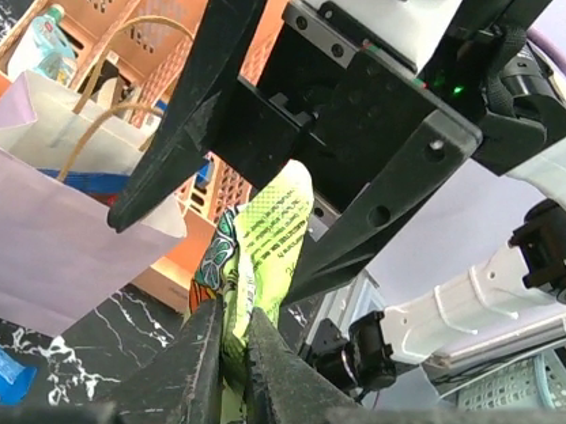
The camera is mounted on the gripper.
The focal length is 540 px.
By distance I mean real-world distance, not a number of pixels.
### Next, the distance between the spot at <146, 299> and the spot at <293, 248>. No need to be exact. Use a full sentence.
The estimated distance from the spot at <293, 248> to the spot at <146, 299> is 47 cm.

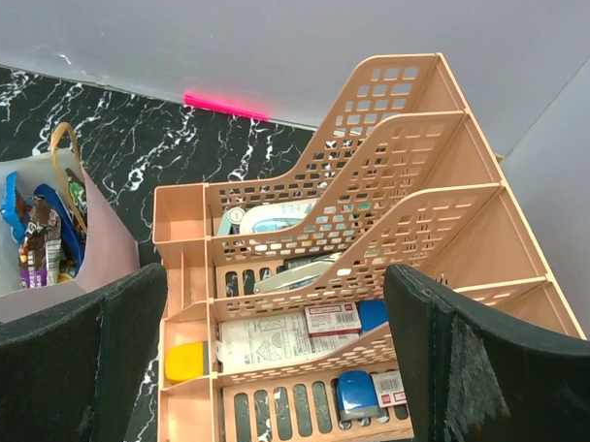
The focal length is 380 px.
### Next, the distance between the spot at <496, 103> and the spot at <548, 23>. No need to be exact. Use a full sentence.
The estimated distance from the spot at <548, 23> to the spot at <496, 103> is 13 cm.

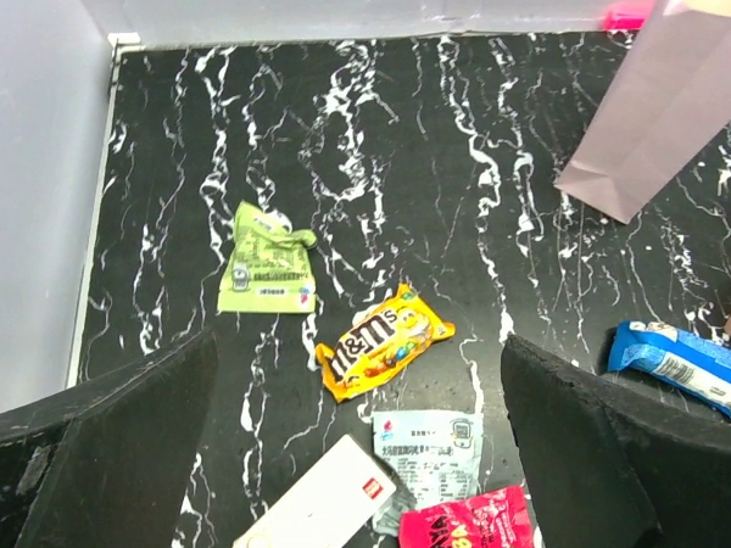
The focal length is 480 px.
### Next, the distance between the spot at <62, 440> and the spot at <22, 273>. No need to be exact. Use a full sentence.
The estimated distance from the spot at <22, 273> to the spot at <62, 440> is 41 cm.

